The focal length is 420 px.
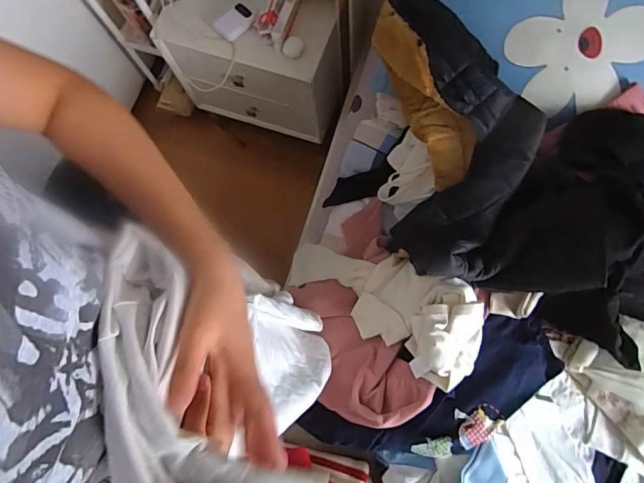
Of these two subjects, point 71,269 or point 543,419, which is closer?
point 71,269

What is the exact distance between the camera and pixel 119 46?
1.280 metres

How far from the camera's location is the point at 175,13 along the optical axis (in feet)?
3.581

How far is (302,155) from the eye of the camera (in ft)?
4.756

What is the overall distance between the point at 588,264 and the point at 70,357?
72.7cm

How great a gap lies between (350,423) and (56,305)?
596 millimetres

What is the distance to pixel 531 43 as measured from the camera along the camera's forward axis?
28.06 inches

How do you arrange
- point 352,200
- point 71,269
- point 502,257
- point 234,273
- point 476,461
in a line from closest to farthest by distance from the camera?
point 71,269, point 234,273, point 476,461, point 502,257, point 352,200

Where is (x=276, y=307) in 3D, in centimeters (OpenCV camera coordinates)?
(-5.8, 8.7, 55.7)

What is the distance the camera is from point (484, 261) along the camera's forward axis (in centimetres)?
74.7

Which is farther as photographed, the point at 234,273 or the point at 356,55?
the point at 356,55

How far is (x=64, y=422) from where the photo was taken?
238mm

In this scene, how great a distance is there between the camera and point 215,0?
108.3 cm

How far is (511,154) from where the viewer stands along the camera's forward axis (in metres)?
0.708

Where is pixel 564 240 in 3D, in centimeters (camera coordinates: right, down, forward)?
(43.0, -0.2, 70.7)

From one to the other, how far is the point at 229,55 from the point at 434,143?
600 millimetres

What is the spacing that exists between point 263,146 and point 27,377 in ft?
4.326

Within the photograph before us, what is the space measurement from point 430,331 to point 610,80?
546 millimetres

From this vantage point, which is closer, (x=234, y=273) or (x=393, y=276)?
(x=234, y=273)

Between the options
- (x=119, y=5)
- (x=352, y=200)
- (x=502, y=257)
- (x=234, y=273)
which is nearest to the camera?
(x=234, y=273)

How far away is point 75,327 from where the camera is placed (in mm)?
256

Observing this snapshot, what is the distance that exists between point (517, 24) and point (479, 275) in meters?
0.450

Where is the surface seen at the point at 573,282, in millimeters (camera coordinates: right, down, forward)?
(422, 68, 666)
